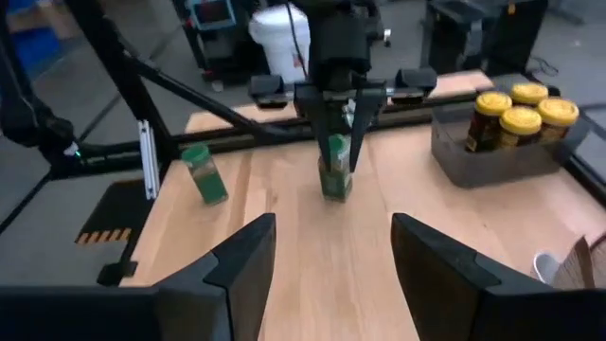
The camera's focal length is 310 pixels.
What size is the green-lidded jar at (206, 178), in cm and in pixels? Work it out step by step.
Actual size ≈ 11.1 cm
Edges: (192, 147), (217, 203)
Apparent size = sqrt((217 - 192)^2 + (203 - 147)^2) = 61 px
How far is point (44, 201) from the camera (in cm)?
203.5
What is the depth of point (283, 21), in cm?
213.6
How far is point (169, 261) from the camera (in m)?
0.481
